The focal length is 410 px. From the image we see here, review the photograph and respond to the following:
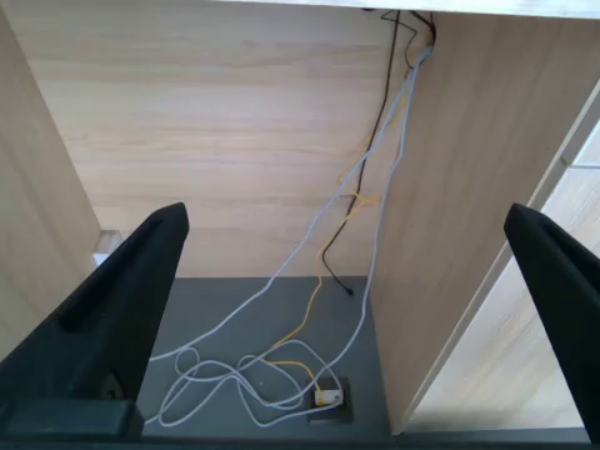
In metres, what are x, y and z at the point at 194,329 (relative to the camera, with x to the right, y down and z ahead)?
(-0.272, 0.274, 1.109)

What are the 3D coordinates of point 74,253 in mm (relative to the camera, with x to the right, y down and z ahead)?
(-482, 62, 934)

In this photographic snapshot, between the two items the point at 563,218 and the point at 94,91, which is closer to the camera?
the point at 563,218

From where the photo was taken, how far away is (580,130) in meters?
0.36

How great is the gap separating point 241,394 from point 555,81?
90.1 cm

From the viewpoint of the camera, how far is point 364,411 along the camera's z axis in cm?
98.3

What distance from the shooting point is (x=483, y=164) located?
0.54 m

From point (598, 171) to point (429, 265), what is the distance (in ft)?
1.22

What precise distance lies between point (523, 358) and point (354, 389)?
0.47 m

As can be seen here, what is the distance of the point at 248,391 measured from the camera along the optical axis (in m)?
1.01

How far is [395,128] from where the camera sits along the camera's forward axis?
0.87 meters

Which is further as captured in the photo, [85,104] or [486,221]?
[85,104]

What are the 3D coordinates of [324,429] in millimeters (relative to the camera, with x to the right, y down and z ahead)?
(57, 470, 960)

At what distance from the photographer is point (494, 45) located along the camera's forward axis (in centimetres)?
51.9

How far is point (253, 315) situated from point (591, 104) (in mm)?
932

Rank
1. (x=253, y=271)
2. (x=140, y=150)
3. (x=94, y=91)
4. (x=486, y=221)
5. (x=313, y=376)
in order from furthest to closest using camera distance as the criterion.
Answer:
1. (x=253, y=271)
2. (x=313, y=376)
3. (x=140, y=150)
4. (x=94, y=91)
5. (x=486, y=221)

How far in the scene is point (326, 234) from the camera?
1.10 m

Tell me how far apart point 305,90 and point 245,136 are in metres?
0.16

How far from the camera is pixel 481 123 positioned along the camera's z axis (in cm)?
54.9

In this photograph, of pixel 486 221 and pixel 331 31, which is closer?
pixel 486 221

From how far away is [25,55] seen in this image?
788 millimetres

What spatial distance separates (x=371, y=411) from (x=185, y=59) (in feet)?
2.80

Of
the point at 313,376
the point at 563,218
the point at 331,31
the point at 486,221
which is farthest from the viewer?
the point at 313,376
